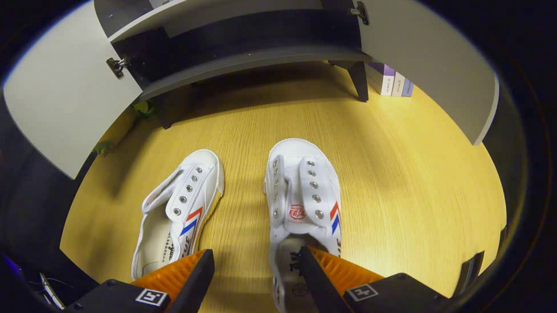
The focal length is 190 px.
**Question:** Tell me how far into the scene the open shoe cabinet at (239, 47) sits, measured from the camera. Measure in mm. A rough figure will do. Answer "NOT_FOUND" if you can't see it.
**Answer:** 369 mm

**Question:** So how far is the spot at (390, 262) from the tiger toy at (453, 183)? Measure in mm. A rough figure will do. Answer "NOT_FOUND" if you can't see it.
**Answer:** NOT_FOUND

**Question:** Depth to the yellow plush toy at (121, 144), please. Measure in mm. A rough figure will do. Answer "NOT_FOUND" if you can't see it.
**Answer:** NOT_FOUND

